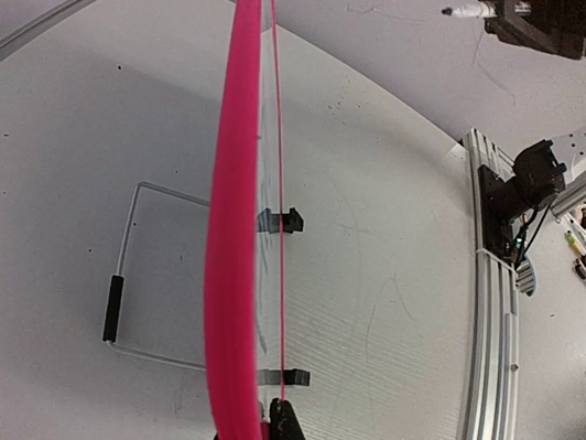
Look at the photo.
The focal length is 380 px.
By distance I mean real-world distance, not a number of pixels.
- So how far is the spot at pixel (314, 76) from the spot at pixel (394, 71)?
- approximately 7.4 inches
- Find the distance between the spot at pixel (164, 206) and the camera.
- approximately 13.6 inches
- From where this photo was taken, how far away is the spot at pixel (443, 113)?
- approximately 27.3 inches
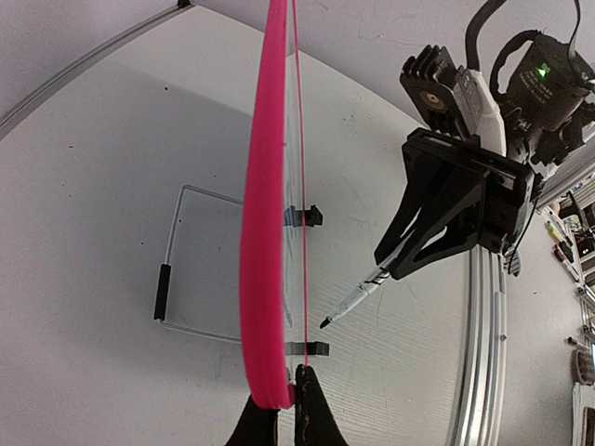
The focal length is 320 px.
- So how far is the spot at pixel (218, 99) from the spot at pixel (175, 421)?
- approximately 16.5 inches
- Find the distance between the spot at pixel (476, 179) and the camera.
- approximately 7.0 inches
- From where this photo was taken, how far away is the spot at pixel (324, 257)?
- approximately 14.9 inches
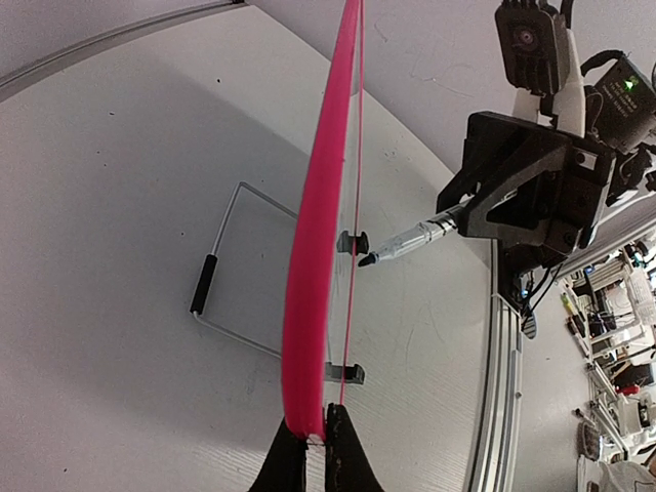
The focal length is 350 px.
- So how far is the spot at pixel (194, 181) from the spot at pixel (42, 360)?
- approximately 8.8 inches
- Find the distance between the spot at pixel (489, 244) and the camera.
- approximately 26.1 inches
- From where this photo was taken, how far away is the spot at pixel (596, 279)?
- approximately 82.4 inches
